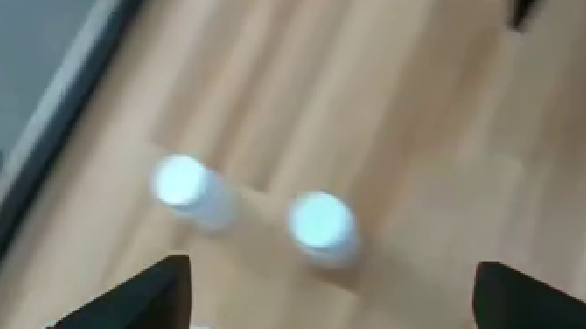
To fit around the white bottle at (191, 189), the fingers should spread 4 cm.
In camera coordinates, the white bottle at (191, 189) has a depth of 38 cm.
